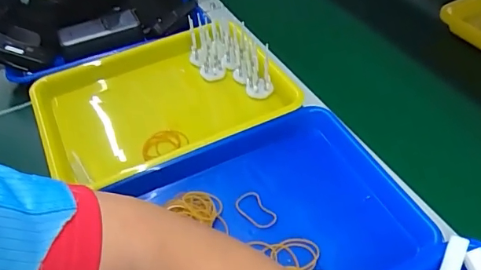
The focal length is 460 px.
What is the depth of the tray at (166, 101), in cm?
67.4
